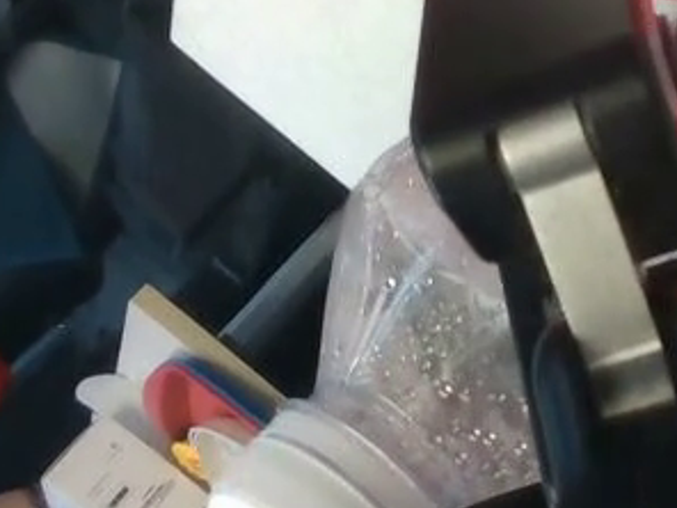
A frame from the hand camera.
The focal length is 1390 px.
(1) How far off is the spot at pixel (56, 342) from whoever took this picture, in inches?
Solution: Approximately 114.5 inches.
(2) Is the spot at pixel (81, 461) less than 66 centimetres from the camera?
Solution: No.
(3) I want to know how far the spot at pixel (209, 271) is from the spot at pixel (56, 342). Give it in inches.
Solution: Approximately 47.5 inches.
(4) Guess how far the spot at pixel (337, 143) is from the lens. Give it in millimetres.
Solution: Approximately 636 millimetres.
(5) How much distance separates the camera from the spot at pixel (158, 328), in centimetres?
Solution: Approximately 125.3 centimetres.
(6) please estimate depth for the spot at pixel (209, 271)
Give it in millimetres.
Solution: Approximately 1784 millimetres.
